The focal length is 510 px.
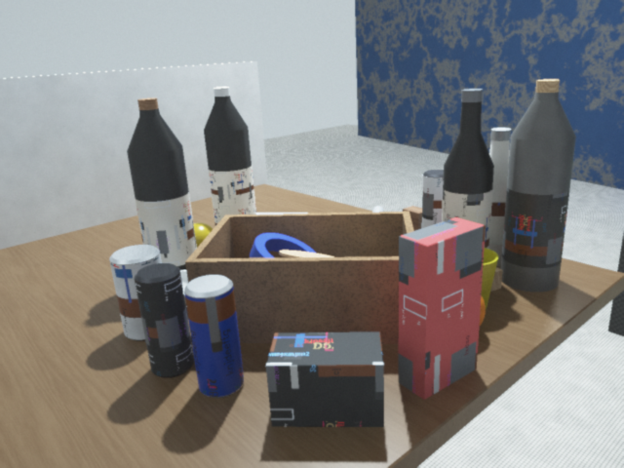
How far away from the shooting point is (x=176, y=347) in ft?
2.03

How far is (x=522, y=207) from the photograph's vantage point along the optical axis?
0.76 metres

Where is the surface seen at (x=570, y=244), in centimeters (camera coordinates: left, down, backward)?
(-128.2, 5.1, -254.8)

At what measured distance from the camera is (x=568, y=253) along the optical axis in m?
2.44

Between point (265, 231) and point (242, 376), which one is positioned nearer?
point (242, 376)

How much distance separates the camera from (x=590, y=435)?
1323 mm

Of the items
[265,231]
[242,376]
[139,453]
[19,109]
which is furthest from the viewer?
[19,109]

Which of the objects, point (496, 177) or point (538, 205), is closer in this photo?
point (538, 205)

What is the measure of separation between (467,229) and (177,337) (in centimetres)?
35.7

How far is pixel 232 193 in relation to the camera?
3.354ft

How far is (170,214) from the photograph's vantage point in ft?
2.73

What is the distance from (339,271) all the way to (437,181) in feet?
1.36

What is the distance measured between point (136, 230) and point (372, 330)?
71.9cm

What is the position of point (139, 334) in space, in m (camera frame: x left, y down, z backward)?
(0.237, 0.139, -0.709)

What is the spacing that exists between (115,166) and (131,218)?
0.13 meters

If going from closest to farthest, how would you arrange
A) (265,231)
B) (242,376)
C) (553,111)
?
(242,376)
(553,111)
(265,231)

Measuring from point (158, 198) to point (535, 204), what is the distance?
22.65 inches

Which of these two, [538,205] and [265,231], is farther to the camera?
[265,231]

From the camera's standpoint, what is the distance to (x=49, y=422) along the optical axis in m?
0.56

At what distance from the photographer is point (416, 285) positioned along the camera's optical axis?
53.1cm

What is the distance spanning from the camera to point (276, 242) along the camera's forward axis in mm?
800

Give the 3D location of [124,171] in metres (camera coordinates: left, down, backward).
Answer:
(0.459, -0.154, -1.257)

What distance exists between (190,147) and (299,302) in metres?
0.82
